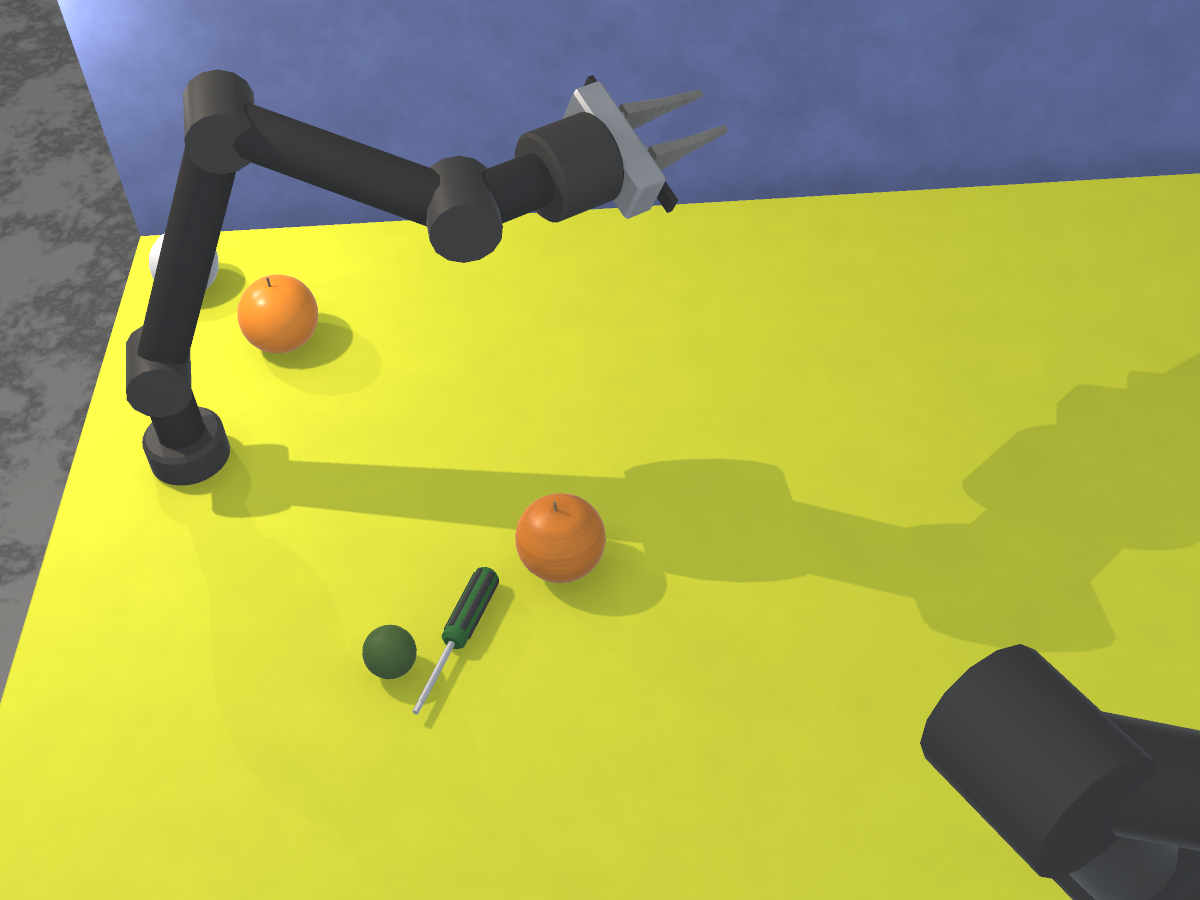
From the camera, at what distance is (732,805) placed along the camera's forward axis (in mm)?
1365

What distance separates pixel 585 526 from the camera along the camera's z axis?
4.883 feet

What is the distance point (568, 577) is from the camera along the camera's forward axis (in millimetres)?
1498

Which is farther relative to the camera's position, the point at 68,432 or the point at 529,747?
the point at 68,432

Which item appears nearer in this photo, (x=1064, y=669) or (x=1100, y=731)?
(x=1100, y=731)

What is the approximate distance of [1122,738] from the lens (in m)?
0.876

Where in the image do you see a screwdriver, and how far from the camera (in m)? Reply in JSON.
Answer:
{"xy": [463, 621], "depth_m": 1.482}

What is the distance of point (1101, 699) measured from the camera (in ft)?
4.589

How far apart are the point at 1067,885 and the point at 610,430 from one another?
67.8 cm

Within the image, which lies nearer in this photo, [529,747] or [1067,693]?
[1067,693]

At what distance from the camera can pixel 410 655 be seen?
145.6 centimetres

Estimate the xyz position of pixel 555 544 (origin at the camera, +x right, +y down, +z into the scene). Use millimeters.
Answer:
(-35, 75, 1480)

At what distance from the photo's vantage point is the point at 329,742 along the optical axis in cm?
143.9

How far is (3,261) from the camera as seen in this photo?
3186mm

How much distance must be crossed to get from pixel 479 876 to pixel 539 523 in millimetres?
290

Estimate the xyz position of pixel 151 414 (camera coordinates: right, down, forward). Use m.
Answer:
(-0.382, -0.030, 1.583)

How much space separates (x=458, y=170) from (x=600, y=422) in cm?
34.1

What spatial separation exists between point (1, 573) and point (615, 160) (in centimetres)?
159.2
